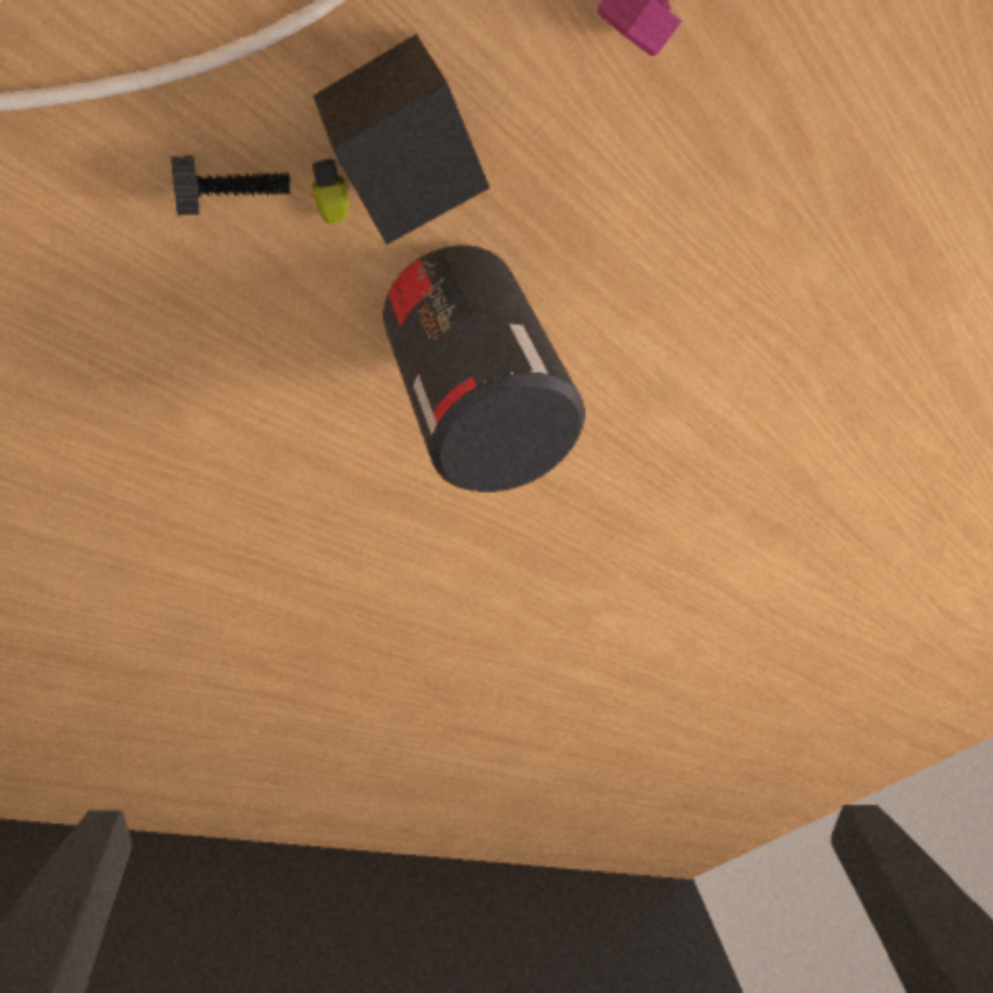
> lateral delta fingertips to the plug seen at (x=329, y=191)
(1) 44 mm left (2) 44 mm right
(1)
> To point my fingers straight at the plug seen at (x=329, y=191), up or down in my image?
(1) up (2) down
(1)
> Find: distance between gripper tips and the bolt seen at (x=220, y=183).
(1) 313 mm (2) 634 mm (3) 154 mm (4) 1287 mm
(1)
> Give me the in-plane correction for aiming the gripper at the block seen at (x=402, y=139).
(1) 11 mm left, 54 mm down (2) 11 mm left, 54 mm up
(2)
> Lateral shift needed to align the end effector with the point at (x=284, y=272)?
(1) 70 mm left (2) 70 mm right
(1)
> I need to know whether the can seen at (x=480, y=371) is less than 600 mm from the hand's fingertips.
(1) No (2) Yes
(2)
